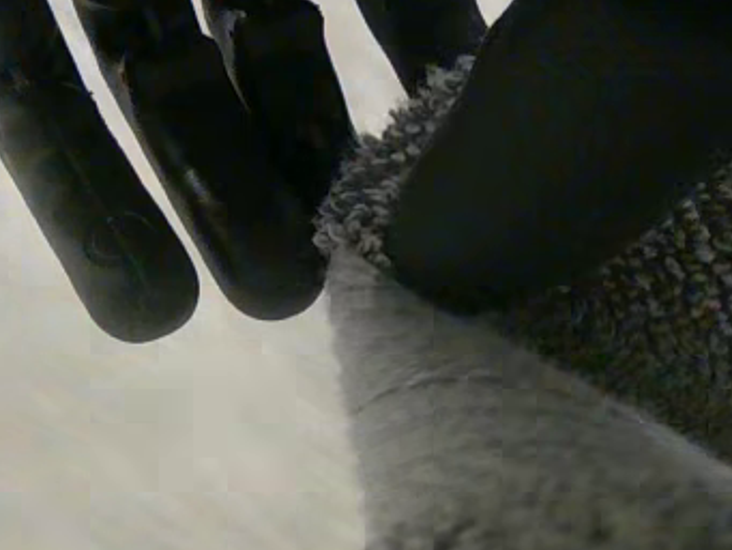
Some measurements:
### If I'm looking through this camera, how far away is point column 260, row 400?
0.641 m, roughly.

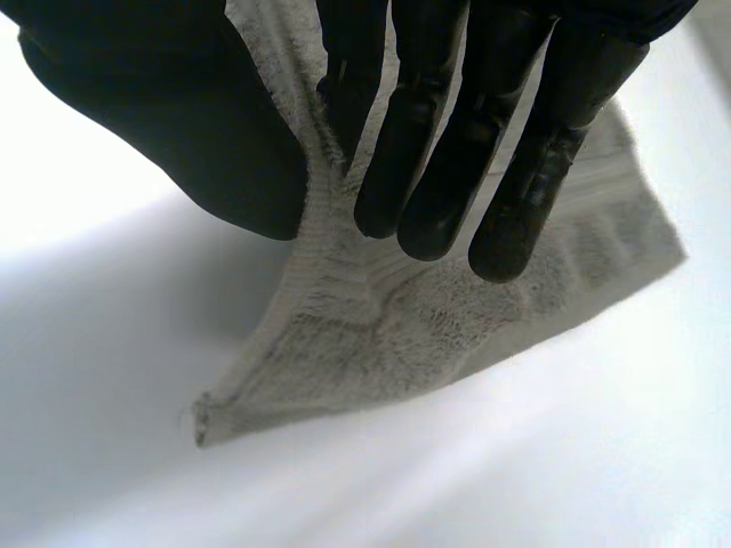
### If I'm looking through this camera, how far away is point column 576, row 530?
0.293 m, roughly.

